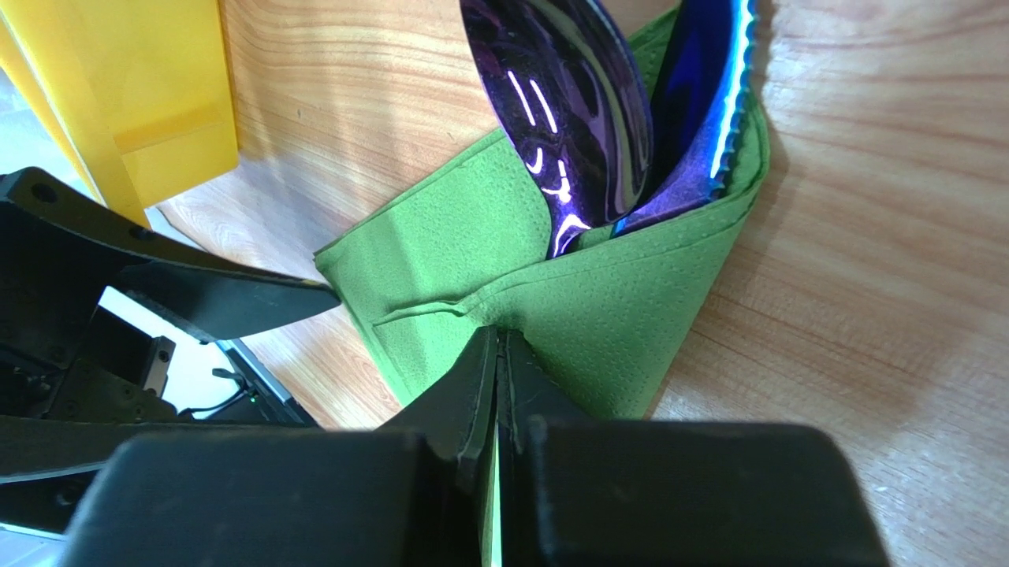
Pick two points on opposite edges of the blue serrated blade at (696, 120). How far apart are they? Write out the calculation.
Real size ≈ 1.4 cm
Edge pixels: (651, 108), (737, 132)
Size in the image = √((737 − 651)² + (132 − 108)²) = 89 px
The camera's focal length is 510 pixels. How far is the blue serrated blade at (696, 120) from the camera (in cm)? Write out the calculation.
Distance = focal length × real size / size in the image = 510 × 1.4 / 89 = 8.0 cm
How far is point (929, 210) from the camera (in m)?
0.07
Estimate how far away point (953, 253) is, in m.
0.07
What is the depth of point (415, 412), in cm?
8.8
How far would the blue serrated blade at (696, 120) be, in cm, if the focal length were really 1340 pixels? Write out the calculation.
Distance = focal length × real size / size in the image = 1340 × 1.4 / 89 = 21.1 cm
